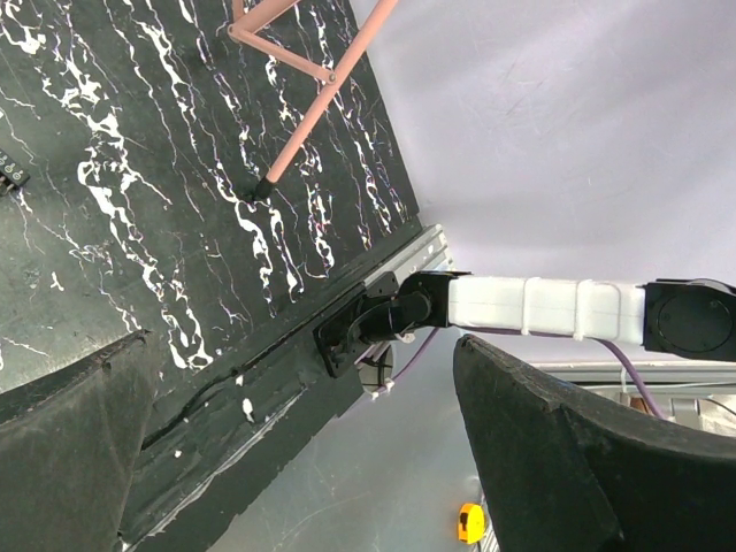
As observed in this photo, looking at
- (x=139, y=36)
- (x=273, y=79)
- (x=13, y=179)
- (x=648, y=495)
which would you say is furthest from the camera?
(x=273, y=79)

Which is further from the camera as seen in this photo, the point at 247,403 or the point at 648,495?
the point at 247,403

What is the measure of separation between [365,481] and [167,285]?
0.376 m

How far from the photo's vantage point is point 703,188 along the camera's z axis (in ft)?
2.279

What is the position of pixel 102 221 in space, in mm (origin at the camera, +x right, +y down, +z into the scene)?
(-229, -47, 407)

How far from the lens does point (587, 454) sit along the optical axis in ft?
0.269

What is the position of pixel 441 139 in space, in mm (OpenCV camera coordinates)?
(117, -221, 829)

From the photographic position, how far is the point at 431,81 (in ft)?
2.606

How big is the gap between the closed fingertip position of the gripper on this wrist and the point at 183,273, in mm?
357

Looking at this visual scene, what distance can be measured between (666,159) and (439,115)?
1.041 ft

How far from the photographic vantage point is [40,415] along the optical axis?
79 mm

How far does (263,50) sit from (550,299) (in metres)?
0.387

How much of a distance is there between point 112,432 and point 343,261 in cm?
57.1

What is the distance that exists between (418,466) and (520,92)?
1.872ft

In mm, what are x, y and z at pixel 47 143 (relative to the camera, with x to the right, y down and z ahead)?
(-260, -108, 376)

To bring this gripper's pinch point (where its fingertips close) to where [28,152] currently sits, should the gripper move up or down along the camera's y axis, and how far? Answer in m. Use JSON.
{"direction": "up", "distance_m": 0.117}

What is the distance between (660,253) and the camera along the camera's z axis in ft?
2.466

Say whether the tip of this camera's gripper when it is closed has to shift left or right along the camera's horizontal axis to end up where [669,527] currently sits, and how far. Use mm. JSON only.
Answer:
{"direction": "right", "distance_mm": 56}

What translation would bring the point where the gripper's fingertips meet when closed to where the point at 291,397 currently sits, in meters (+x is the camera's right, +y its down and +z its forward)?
(-0.069, 0.120, 0.415)

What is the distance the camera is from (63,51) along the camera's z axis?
396mm

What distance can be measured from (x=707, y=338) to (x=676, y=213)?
327 millimetres

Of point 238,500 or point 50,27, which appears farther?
point 238,500

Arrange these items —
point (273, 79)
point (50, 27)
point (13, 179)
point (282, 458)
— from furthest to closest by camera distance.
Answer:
point (273, 79), point (282, 458), point (50, 27), point (13, 179)

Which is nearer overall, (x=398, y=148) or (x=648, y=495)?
(x=648, y=495)

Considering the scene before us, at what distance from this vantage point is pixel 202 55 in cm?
52.1

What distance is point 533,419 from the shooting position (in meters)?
0.101

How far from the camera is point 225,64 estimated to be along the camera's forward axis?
546 millimetres
